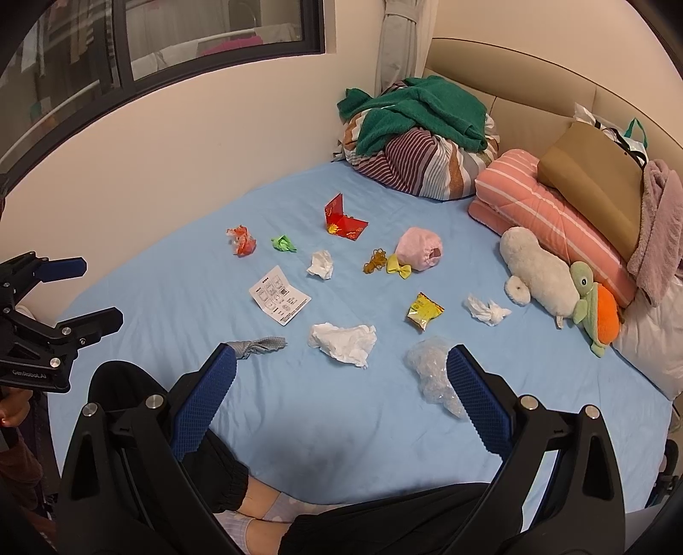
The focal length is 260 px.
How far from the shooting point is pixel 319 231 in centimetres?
72.7

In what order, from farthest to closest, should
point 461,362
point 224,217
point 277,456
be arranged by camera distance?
point 224,217 → point 277,456 → point 461,362

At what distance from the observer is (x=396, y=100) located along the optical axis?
81.3cm

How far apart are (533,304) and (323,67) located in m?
1.05

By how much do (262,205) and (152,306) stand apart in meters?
0.48

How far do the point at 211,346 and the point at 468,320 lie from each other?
546 millimetres

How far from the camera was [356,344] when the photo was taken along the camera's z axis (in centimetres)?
45.4

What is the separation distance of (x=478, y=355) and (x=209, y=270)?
2.198 feet

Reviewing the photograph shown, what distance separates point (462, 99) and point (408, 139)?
341 mm

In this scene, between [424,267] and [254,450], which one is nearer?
[254,450]

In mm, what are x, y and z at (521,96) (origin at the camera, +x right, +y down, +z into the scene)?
(762, -751, 721)

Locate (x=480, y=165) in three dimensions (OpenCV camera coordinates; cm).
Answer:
(48.1, -37.5, 75.6)

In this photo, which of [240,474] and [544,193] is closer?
[240,474]

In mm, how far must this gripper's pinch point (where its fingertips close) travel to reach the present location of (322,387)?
345

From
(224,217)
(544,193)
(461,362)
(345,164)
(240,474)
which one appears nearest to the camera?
(461,362)

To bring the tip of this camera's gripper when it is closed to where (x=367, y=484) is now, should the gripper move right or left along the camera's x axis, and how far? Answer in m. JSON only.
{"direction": "right", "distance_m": 0.041}

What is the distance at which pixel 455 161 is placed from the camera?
2.413 ft

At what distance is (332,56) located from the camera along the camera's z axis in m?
0.76

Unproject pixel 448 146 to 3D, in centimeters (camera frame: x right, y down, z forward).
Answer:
(34.4, -40.9, 71.9)

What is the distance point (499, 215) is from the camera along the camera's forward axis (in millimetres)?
660

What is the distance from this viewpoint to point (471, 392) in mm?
85

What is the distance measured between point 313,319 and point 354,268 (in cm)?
16.8

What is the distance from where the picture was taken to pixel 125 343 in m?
0.47

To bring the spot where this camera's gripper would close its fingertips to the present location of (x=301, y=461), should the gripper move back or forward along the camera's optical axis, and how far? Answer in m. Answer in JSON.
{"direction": "forward", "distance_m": 0.212}

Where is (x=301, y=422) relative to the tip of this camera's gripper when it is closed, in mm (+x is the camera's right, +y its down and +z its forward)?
(-67, 211, 259)

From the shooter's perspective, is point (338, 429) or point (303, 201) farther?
point (303, 201)

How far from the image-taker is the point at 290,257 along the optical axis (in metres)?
0.66
